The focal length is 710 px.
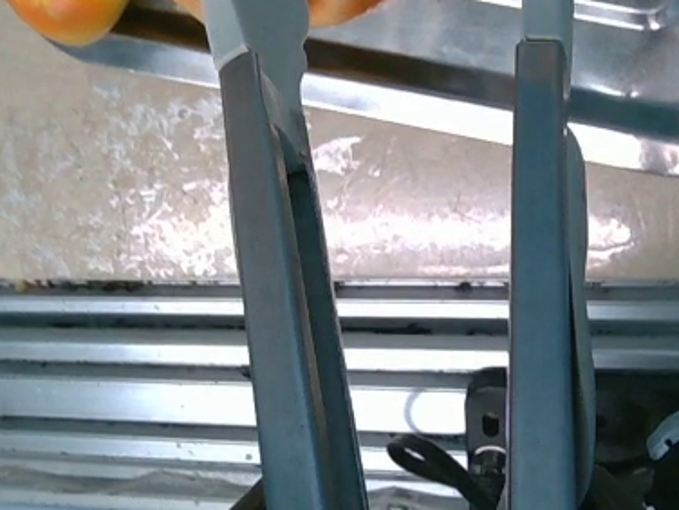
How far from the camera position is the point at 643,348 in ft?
0.817

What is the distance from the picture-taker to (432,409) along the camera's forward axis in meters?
0.281

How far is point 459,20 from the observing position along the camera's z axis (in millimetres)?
222

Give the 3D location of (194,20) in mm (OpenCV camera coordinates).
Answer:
(-48, -78, 244)

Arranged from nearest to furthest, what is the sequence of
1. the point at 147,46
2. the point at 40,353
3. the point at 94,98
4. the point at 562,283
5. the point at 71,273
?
the point at 562,283, the point at 147,46, the point at 94,98, the point at 71,273, the point at 40,353

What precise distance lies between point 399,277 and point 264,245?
172 millimetres

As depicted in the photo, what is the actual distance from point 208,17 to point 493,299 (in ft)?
0.580

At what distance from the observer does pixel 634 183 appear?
22.7cm

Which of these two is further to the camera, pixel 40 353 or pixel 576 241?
pixel 40 353

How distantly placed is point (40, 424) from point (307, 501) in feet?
0.972

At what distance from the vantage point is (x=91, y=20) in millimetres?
228

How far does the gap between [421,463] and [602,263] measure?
0.106 meters

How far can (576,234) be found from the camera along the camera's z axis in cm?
9.1

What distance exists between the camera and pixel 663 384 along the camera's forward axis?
243mm

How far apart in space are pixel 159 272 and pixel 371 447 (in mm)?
112

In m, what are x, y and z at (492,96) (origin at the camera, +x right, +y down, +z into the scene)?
(0.049, -0.051, 0.225)

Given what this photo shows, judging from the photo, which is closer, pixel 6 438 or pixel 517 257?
pixel 517 257

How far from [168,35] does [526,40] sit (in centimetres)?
16.6

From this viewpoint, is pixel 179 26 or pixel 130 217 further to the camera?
pixel 130 217

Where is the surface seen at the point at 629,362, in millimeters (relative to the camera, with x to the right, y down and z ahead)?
(106, 39, 249)

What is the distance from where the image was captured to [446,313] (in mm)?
269

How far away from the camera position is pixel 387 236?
10.13 inches

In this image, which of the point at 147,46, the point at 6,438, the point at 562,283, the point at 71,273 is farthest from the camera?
the point at 6,438
